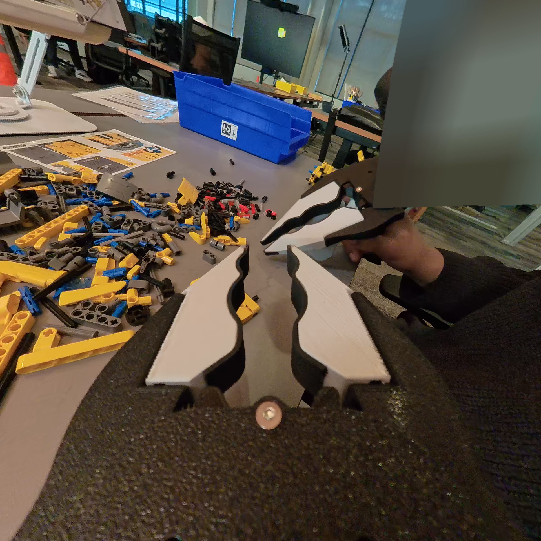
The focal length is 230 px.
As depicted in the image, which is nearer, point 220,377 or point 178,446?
point 178,446

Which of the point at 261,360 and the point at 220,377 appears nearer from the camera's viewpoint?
the point at 220,377

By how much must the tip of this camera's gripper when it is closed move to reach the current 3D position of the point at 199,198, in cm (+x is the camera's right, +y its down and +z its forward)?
(-9.7, -8.4, 15.7)

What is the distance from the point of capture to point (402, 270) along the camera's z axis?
269mm

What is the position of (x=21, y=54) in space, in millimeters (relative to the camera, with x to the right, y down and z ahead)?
(-3339, -2897, 3048)

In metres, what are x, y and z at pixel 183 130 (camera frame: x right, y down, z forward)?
(-0.208, -0.336, 0.544)

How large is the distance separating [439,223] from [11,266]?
3.72 metres

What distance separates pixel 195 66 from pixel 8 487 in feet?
7.78

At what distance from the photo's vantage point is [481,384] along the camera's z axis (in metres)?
0.16

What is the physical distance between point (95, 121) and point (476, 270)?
0.65m

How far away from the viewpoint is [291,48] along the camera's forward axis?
15.795 ft

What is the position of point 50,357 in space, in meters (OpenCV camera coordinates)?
(-0.123, 0.049, 0.127)

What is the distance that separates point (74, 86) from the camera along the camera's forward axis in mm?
3055

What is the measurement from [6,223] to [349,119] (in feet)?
5.76

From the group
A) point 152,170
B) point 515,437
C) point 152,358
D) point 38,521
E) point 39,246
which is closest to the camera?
point 38,521

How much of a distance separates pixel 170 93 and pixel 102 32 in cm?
220.3

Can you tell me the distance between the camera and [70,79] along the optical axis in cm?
324.6

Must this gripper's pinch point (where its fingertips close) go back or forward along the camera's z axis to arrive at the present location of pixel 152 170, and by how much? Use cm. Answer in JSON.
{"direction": "forward", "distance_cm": 19.3}

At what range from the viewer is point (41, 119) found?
1.213 ft

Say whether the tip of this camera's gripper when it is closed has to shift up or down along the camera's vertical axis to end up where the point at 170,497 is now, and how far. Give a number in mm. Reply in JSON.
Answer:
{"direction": "down", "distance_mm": 55}

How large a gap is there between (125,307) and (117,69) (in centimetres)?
419.8

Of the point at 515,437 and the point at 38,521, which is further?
the point at 515,437

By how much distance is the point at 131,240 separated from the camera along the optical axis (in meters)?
0.21

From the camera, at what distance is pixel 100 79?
3235mm

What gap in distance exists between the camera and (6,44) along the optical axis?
2.81m

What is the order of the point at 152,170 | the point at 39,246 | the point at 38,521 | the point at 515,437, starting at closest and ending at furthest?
the point at 38,521 < the point at 515,437 < the point at 39,246 < the point at 152,170

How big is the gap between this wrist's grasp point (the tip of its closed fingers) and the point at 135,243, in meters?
0.14
